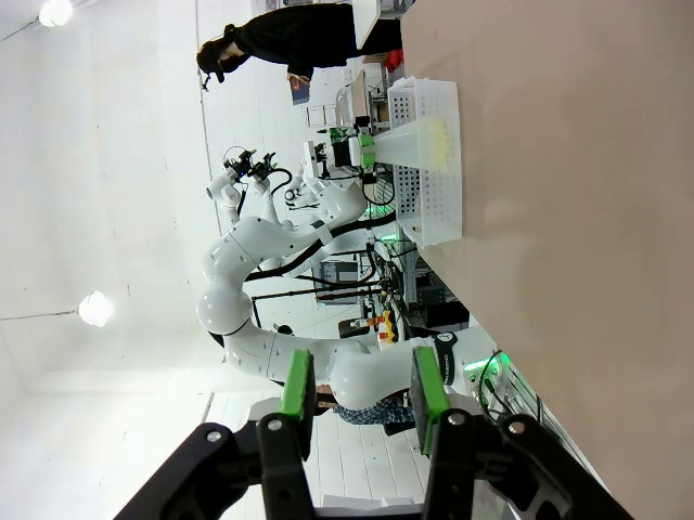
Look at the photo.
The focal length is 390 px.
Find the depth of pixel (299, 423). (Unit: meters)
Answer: 0.105m
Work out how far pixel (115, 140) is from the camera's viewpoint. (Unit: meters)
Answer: 3.920m
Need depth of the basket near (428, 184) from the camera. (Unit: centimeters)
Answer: 63.9cm
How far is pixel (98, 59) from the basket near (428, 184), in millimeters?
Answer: 4898mm
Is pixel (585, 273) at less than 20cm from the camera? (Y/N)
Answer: N
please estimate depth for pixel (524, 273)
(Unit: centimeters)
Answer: 45.8cm
